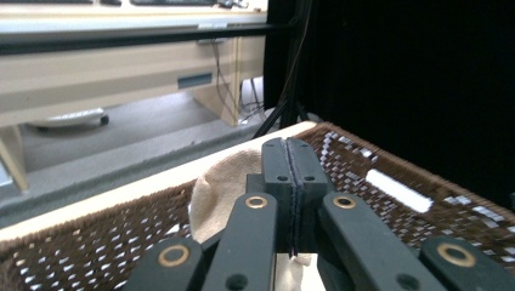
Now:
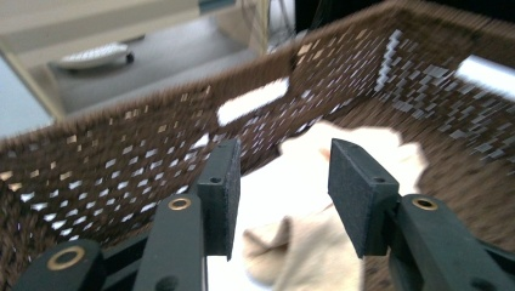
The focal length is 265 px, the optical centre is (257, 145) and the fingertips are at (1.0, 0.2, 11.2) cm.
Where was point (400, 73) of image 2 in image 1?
[331, 173]
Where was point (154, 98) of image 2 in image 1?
[143, 200]
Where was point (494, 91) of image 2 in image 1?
[389, 195]
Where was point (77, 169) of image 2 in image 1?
[73, 255]
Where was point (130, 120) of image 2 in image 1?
[123, 216]
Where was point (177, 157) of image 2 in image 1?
[153, 242]
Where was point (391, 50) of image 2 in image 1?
[324, 156]
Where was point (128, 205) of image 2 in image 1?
[106, 282]
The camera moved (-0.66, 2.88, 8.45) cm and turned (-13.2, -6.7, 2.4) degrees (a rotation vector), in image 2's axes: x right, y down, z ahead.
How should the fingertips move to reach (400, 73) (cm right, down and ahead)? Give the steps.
Match in image 1: (331, 173)
Lens distortion: small
With the camera's turn undone = (331, 173) rotated by (13.2, 6.7, -2.4) degrees = (366, 108)
Parallax in y = 108 − 73 = 35 px
Pixels from centre = 108 − 145 = -37 px
Depth = (focal length × move down − pixels from centre × move ahead) ÷ parallax = (265 × 2.88 − (-37) × 8.45) ÷ 35 = (763.2 − (-312.65)) ÷ 35 = 1075.85 ÷ 35 = 30.7 cm
Right of the camera ≈ 16.7 cm
Down from the camera ≈ -8.4 cm
Offset = (right, down, depth) − fingertips = (16.7, -8.4, 30.7) − (1.0, 0.2, 11.2) = (15.7, -8.6, 19.5) cm
Between the fingers? no
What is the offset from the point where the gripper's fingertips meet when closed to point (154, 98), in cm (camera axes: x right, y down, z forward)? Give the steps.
Match in image 1: (143, 200)
Lens distortion: small
With the camera's turn undone = (143, 200) rotated by (13.2, 6.7, -2.4) degrees = (181, 141)
Parallax in y = 141 − 98 = 43 px
Pixels from centre = 141 − 145 = -4 px
Depth = (focal length × move down − pixels from centre × move ahead) ÷ parallax = (265 × 2.88 − (-4) × 8.45) ÷ 43 = (763.2 − (-33.8)) ÷ 43 = 797 ÷ 43 = 18.5 cm
Right of the camera = (x − centre x) × depth ÷ focal length = (154 − 257) × 18.5 ÷ 265 = -7.2 cm
Down from the camera = (y − centre y) × depth ÷ focal length = (98 − 145) × 18.5 ÷ 265 = -3.3 cm
Offset = (right, down, depth) − fingertips = (-7.2, -3.3, 18.5) − (1.0, 0.2, 11.2) = (-8.2, -3.5, 7.3) cm
Between the fingers? no
